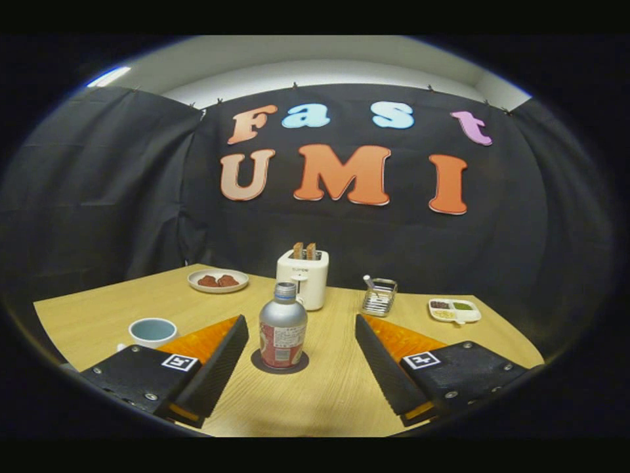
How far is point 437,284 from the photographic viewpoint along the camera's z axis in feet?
2.396

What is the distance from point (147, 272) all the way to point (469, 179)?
1448 mm

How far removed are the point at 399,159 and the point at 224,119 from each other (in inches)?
33.76

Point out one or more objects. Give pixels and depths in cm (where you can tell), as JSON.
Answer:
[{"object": "divided white dish", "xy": [453, 311], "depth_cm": 51.4}, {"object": "small wire basket", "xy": [379, 297]}, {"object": "silver bottle", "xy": [283, 326], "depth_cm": 25.6}, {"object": "white cup", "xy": [152, 331], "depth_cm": 24.1}, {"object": "dark round coaster", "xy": [281, 370], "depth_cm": 28.8}, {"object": "wooden table", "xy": [329, 394], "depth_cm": 23.6}]

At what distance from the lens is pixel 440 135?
65.1 cm

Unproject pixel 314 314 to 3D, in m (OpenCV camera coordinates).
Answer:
(0.000, 0.231, 0.526)

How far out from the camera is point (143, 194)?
72.5cm

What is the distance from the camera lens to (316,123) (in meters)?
0.769

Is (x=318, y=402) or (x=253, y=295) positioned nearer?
(x=318, y=402)

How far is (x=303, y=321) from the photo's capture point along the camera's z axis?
0.270 metres

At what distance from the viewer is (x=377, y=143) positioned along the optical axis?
725 mm

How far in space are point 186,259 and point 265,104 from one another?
940 mm

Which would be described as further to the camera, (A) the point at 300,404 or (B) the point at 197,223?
(B) the point at 197,223

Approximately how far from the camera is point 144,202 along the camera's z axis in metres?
0.738

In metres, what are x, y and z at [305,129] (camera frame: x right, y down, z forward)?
(-0.029, -0.503, 0.784)

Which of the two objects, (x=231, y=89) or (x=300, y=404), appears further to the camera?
(x=231, y=89)

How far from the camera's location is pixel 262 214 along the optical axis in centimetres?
88.2

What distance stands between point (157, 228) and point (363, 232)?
0.895m
